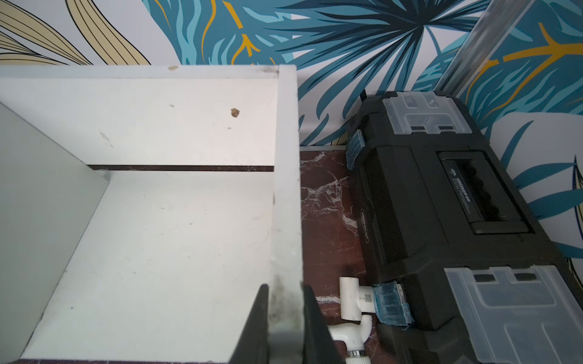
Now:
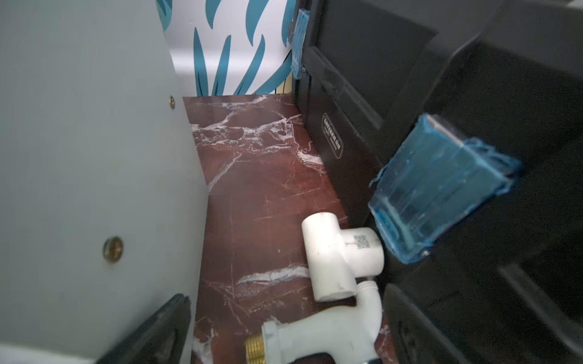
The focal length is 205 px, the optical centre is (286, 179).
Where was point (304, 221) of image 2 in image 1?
[340, 278]
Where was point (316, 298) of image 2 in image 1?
[342, 318]
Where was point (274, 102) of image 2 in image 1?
[330, 161]
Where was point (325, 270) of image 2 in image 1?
[347, 308]
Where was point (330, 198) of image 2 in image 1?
[358, 256]
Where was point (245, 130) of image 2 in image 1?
[309, 191]
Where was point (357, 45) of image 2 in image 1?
[383, 208]
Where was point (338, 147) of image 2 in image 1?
[366, 237]
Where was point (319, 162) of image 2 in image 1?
[355, 226]
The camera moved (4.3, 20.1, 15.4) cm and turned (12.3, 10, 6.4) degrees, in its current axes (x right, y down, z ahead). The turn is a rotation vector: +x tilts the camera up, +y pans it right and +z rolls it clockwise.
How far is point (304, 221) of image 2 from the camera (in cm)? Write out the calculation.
Same point in image 1: (340, 278)
Lens distortion: small, but non-square pixels can throw off triangulation
Depth: about 18.8 cm
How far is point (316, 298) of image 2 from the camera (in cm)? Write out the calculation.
Same point in image 1: (342, 318)
Lens distortion: small, but non-square pixels can throw off triangulation
Depth: about 16.0 cm
